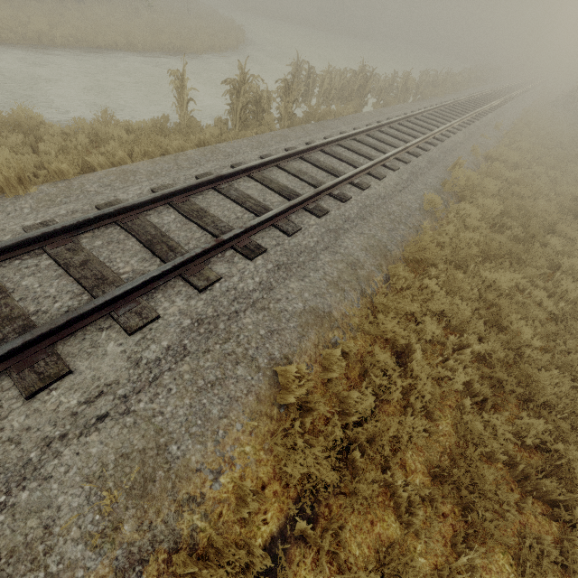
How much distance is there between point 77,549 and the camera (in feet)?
7.16

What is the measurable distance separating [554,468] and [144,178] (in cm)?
791

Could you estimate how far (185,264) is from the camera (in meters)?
4.05

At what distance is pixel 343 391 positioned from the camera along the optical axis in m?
3.82

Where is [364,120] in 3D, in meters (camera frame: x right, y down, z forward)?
(3.13, -6.98, 11.98)

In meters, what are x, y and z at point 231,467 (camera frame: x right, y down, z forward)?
(-0.58, 1.81, 2.93)

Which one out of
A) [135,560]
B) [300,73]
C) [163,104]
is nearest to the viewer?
[135,560]

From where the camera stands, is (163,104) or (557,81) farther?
(557,81)

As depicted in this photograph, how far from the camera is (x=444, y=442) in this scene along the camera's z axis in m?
3.85

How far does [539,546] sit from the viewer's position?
307cm

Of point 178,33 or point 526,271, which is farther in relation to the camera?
point 178,33

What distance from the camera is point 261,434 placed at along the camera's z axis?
10.5 feet

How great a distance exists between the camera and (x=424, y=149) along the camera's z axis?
10.1m

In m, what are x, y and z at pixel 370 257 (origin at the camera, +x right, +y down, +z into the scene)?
(1.54, -0.59, 5.45)

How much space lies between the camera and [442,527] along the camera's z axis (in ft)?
10.4

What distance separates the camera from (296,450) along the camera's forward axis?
313 centimetres

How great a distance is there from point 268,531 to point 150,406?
67.7 inches

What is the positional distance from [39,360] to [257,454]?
2.40m

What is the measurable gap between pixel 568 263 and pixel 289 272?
7.00 meters

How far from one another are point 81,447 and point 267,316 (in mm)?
2367

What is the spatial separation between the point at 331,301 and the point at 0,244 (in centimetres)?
437

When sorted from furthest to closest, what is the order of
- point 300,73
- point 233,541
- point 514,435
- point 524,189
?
1. point 300,73
2. point 524,189
3. point 514,435
4. point 233,541

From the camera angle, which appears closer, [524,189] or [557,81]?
[524,189]
